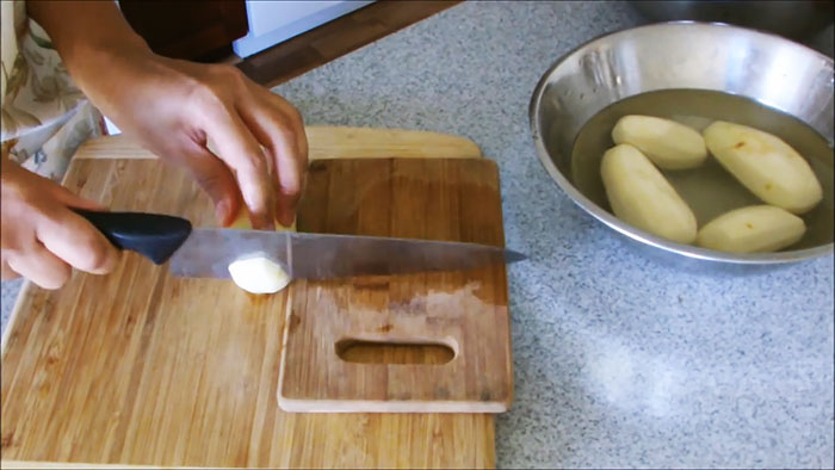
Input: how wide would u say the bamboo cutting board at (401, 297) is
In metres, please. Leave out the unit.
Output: 0.140
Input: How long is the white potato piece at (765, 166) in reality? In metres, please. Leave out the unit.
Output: 0.092
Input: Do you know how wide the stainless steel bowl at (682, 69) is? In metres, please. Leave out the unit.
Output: 0.227
